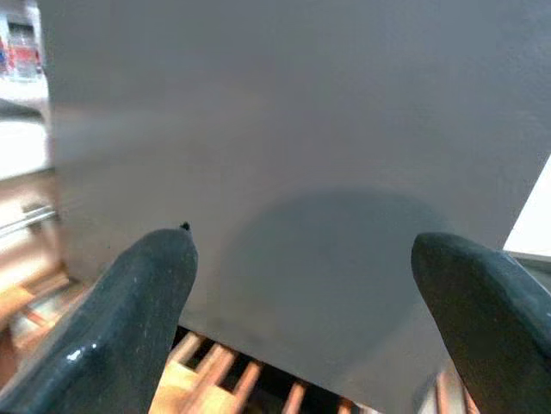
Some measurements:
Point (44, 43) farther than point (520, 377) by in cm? roughly 26.1 cm
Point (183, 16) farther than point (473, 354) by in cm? roughly 18.8 cm
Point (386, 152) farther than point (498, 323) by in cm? roughly 17.4 cm
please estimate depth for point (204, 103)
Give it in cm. roughly 27.9 cm
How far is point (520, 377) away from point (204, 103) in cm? roughly 26.5 cm
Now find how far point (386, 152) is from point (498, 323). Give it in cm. roughly 18.7 cm
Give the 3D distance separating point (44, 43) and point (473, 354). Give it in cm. roughly 40.0 cm
